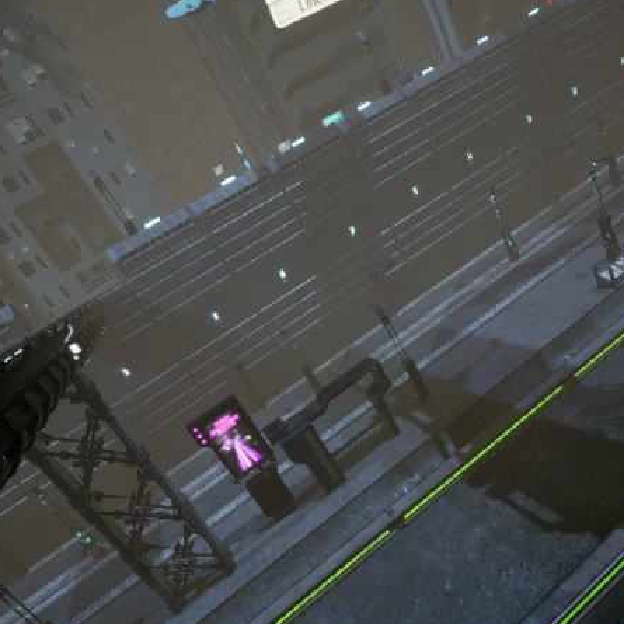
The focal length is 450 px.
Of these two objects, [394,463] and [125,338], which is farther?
[125,338]

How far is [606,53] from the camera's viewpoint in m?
39.5

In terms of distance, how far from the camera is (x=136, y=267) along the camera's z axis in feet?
95.1

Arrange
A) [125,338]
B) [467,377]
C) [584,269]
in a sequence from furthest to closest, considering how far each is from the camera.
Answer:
[125,338]
[584,269]
[467,377]

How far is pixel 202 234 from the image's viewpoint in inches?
1183

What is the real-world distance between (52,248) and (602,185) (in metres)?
46.9

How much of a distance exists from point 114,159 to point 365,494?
1411 inches

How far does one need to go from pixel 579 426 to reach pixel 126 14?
69513 mm

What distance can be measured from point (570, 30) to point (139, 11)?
51350 mm

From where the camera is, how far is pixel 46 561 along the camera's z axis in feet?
90.1

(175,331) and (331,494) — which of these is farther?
(175,331)

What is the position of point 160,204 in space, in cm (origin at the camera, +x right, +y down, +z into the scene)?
(-1359, -949, 4202)

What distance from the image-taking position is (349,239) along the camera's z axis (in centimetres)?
3331

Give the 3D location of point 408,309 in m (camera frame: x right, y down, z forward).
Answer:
(7.48, -0.06, 34.41)

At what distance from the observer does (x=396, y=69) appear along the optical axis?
4719cm

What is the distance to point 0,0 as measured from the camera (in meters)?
35.2

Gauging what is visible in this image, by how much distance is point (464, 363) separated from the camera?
76.8 feet

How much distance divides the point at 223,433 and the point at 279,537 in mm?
5118

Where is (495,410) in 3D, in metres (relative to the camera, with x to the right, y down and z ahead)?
(8.42, 4.56, 19.93)

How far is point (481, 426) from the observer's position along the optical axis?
1955cm

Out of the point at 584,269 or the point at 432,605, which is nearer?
the point at 432,605

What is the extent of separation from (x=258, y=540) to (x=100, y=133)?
118ft

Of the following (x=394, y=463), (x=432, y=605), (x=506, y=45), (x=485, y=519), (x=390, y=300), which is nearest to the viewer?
(x=432, y=605)
